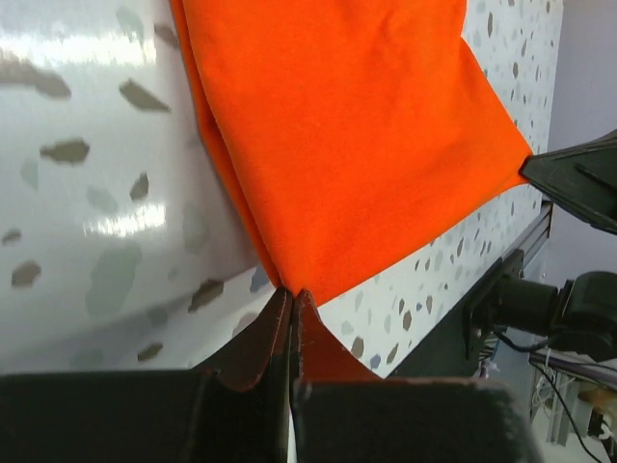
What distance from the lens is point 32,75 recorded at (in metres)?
0.11

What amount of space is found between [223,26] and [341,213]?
3.52 inches

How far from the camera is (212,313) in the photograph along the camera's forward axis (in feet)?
0.55

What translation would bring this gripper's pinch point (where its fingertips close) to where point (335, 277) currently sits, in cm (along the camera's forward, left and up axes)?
(1.7, -1.7, 0.6)

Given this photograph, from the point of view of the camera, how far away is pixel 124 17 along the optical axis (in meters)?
0.12

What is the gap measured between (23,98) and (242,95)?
0.232 feet

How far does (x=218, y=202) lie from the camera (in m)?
0.16

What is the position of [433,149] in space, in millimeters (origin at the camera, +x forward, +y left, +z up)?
(217, -69, 49)

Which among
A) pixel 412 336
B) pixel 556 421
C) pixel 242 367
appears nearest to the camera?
pixel 242 367

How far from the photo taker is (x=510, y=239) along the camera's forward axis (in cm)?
51.8

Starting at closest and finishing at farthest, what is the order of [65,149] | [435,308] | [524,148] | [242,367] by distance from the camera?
1. [242,367]
2. [65,149]
3. [524,148]
4. [435,308]

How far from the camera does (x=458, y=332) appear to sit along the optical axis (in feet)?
1.34

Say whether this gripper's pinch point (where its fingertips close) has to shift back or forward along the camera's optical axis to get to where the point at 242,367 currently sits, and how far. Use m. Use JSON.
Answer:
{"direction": "back", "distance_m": 0.073}

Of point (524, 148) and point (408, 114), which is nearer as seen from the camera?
point (408, 114)

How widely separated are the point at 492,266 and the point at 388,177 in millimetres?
338

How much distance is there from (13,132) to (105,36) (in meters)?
0.04

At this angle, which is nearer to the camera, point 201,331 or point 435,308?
point 201,331

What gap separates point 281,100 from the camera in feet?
0.53

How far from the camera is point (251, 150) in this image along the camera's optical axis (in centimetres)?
14.9

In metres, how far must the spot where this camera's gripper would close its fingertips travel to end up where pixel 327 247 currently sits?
0.03

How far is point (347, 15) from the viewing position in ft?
0.61

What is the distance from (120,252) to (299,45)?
0.12m

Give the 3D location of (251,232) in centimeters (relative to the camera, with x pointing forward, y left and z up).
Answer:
(15.5, 2.6, 0.1)

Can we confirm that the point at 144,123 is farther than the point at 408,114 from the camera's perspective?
No

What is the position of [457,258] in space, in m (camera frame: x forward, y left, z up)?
(0.378, -0.144, -0.025)

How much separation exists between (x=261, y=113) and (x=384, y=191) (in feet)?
0.24

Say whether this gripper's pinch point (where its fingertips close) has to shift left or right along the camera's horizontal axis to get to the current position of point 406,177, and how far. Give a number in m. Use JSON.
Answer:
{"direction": "right", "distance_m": 0.057}
